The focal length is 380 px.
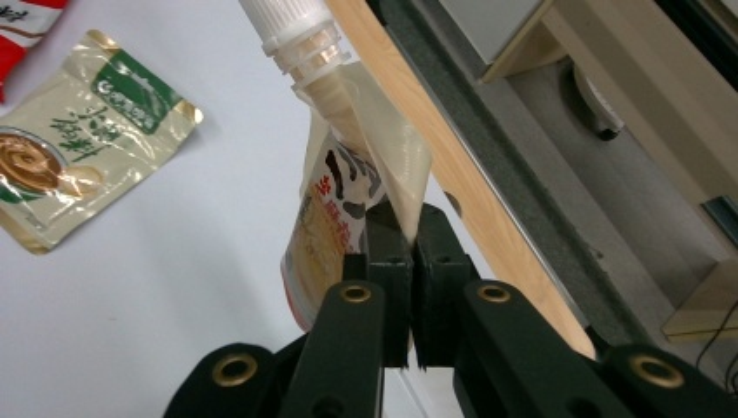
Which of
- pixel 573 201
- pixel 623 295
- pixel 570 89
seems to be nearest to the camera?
pixel 623 295

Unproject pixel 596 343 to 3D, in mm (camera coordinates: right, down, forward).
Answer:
(723, 430, 1192)

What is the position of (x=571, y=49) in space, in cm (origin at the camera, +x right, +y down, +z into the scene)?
(68.5, -53.5, 126.5)

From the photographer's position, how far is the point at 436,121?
528 millimetres

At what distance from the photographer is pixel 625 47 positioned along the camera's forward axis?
1138 mm

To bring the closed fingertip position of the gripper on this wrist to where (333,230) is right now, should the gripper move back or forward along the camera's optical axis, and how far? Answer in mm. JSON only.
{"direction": "forward", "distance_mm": 35}

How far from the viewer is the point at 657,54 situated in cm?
108.6

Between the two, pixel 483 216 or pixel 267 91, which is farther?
pixel 483 216

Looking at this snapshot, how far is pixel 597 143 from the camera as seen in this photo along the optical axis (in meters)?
1.658

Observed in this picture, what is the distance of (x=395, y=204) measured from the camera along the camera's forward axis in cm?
9.3

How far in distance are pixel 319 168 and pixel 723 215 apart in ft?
4.677

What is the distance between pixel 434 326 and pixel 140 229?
12.70 inches

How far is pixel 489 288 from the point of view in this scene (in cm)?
7.2

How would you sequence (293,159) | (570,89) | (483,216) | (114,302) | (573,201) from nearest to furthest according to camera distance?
(114,302) < (293,159) < (483,216) < (573,201) < (570,89)

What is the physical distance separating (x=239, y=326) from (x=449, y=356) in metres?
0.278

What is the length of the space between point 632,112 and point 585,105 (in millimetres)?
612

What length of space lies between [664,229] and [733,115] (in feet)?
2.323

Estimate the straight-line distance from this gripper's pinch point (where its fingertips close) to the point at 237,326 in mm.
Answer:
255

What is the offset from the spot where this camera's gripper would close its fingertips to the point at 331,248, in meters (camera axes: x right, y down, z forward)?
(-0.024, 0.009, 0.040)

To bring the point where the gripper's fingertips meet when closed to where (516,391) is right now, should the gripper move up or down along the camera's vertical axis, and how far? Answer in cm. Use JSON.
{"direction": "down", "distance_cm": 1.8}

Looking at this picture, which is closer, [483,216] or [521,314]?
[521,314]

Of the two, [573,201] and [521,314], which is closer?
[521,314]

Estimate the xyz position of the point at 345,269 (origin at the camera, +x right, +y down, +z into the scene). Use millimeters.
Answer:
(-5, 14, 88)

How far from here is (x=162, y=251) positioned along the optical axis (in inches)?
12.68

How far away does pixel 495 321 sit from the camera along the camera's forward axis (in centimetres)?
6.3

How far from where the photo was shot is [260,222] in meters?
0.362

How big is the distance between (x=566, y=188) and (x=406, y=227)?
5.166ft
